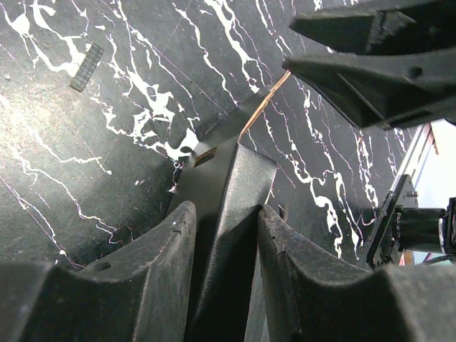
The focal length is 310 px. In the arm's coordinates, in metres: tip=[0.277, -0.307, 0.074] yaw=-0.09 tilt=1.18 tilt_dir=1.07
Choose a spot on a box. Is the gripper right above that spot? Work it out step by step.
Box: pixel (233, 177)
Where the gripper would land: (224, 209)
Gap right in the image ≈ -0.006 m (measured in the arm's xy plane; from this camera angle, the point appears right of the landing spot)
Gap up in the image ≈ 0.013 m
Image right, in the arm's axes = (cos(yaw), sin(yaw)) = (cos(-0.09), sin(-0.09)) = (0.996, -0.090)
Image up, in the arm's axes = (-sin(yaw), cos(yaw)) = (0.090, 0.996)
Move = gap right × image right + gap up × image up = -0.006 × (0.996, -0.090) + 0.013 × (0.090, 0.996) = (-0.005, 0.013) m
New position = tip + move = (0.277, -0.307) + (-0.005, 0.013) = (0.272, -0.294) m
Distance to move = √((-0.005)² + 0.013²) = 0.014 m
Lined up (within 0.02 m)? 0.014 < 0.02, so yes
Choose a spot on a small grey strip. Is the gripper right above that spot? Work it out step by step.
Small grey strip: pixel (85, 67)
Where the gripper would land: (224, 209)
Gap right in the image ≈ -0.049 m
Gap up in the image ≈ 0.077 m
Image right, in the arm's axes = (cos(yaw), sin(yaw)) = (cos(-0.09), sin(-0.09)) = (0.996, -0.090)
Image up, in the arm's axes = (-sin(yaw), cos(yaw)) = (0.090, 0.996)
Move = gap right × image right + gap up × image up = -0.049 × (0.996, -0.090) + 0.077 × (0.090, 0.996) = (-0.042, 0.081) m
New position = tip + move = (0.277, -0.307) + (-0.042, 0.081) = (0.235, -0.226) m
Distance to move = √((-0.042)² + 0.081²) = 0.091 m
Lined up (within 0.02 m)? 0.091 ≥ 0.02, so no
